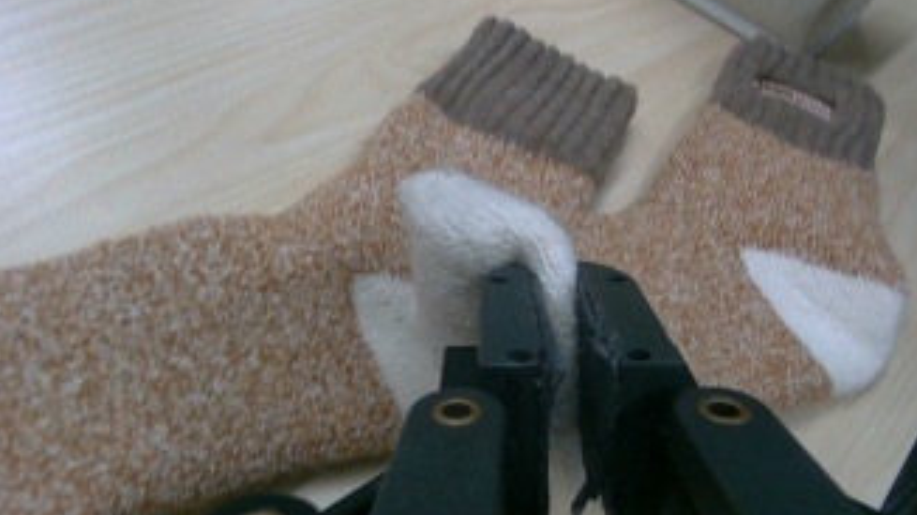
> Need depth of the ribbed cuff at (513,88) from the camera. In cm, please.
25.5
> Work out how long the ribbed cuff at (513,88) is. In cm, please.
7.9
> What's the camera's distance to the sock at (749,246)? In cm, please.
22.7
